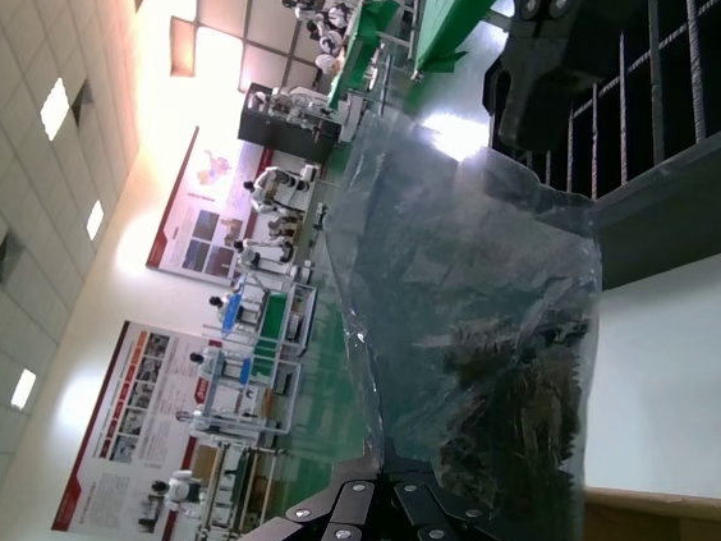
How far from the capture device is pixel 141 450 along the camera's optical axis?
678.1 centimetres

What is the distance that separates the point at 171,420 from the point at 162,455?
483 millimetres

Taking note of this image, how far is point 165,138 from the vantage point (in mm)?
8312

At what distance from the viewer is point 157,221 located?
7.923 meters

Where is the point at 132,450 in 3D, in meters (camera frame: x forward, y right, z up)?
(6.768, -3.099, -2.449)

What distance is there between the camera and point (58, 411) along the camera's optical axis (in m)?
6.825

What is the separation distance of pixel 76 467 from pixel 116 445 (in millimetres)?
566

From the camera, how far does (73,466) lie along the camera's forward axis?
6.627m

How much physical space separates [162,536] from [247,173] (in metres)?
5.501

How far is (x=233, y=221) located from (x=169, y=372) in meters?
2.561

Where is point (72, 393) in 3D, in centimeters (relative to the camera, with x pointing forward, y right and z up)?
(691.1, -400.5, -170.5)

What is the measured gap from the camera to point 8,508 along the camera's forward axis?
634.9 cm

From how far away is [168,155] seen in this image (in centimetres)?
824.9

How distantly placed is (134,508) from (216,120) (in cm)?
603.3

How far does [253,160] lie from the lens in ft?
27.532

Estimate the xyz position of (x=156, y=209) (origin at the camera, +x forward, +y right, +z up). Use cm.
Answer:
(797.9, -325.1, 98.0)

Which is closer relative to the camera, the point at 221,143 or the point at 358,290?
the point at 358,290

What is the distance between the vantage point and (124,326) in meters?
7.353

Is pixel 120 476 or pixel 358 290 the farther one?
pixel 120 476

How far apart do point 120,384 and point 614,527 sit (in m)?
7.681
